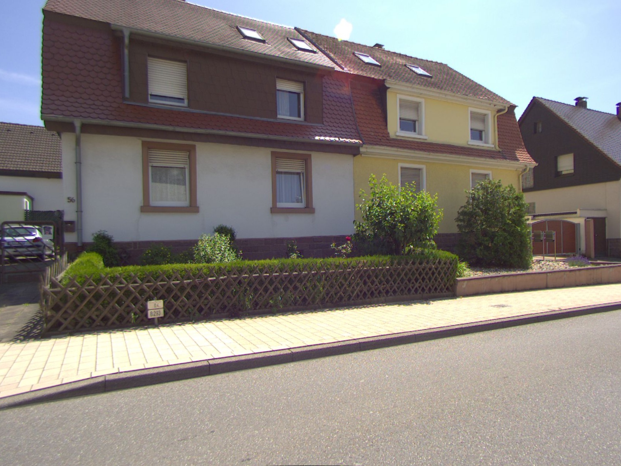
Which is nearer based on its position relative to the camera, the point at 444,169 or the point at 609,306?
the point at 609,306

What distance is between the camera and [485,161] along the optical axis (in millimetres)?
15488

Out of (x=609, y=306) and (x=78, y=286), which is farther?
(x=609, y=306)

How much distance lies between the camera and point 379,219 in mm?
9293

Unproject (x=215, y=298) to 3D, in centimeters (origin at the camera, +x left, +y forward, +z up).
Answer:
(160, 643, -106)

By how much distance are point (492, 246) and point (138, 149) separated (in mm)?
10996

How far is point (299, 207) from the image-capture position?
11.9 m

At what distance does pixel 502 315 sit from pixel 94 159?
9677 millimetres

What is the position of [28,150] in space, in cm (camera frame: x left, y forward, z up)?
(1750, 2388, 493)

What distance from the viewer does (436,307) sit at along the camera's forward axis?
285 inches

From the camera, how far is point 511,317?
670cm

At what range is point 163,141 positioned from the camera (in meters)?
10.2

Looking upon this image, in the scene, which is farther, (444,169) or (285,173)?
(444,169)

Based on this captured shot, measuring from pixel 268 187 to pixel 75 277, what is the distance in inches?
259

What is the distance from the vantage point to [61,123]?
8.88 m

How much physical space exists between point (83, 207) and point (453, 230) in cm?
1247

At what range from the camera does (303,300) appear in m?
7.25

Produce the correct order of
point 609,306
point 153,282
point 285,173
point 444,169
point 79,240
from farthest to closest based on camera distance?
1. point 444,169
2. point 285,173
3. point 79,240
4. point 609,306
5. point 153,282

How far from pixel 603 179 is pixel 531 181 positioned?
400cm

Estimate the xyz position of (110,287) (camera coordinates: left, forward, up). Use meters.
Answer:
(2.97, 5.69, -0.78)

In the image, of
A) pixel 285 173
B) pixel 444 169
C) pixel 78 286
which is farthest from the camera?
pixel 444 169

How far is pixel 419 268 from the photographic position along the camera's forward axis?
8.52m

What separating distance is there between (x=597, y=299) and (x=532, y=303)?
1.80 metres
